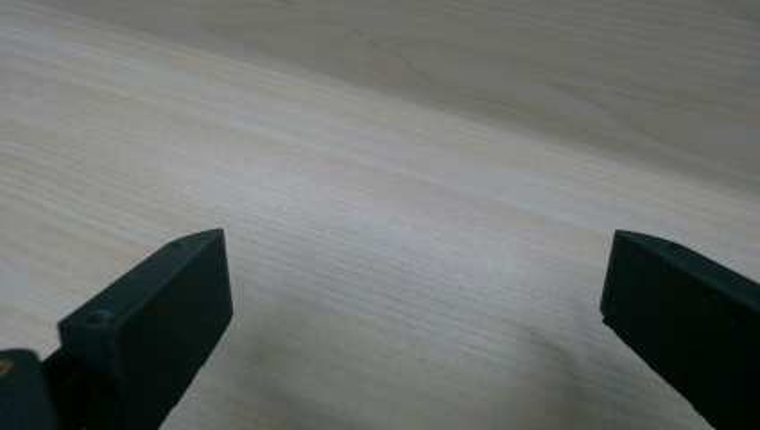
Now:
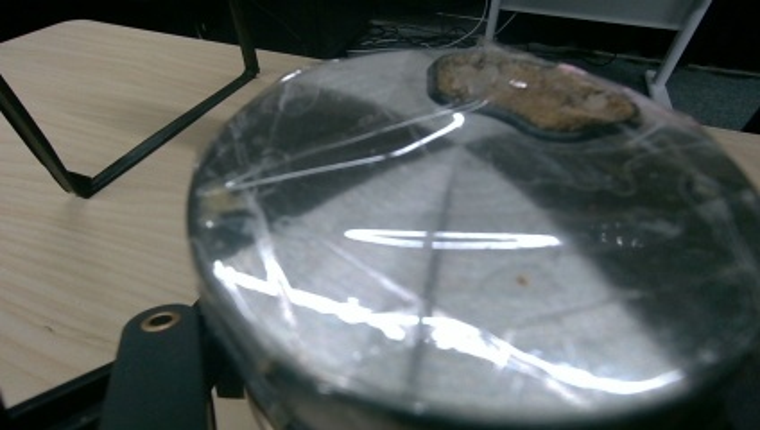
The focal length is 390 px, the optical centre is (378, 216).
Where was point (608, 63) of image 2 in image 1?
out of view
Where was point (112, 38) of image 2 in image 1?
out of view
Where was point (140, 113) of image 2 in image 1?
out of view
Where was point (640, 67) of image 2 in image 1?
out of view
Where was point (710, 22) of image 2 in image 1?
out of view
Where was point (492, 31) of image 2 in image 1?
out of view
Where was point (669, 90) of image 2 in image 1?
out of view
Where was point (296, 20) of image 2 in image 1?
out of view
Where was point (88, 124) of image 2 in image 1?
out of view
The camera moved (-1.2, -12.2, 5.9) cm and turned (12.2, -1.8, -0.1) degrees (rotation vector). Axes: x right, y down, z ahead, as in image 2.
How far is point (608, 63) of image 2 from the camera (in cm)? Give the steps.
Same point in image 1: out of view, so can't triangulate
Depth by eye ≈ 200.8 cm
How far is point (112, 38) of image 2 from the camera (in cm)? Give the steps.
Same point in image 1: out of view, so can't triangulate
Depth by eye ≈ 44.6 cm
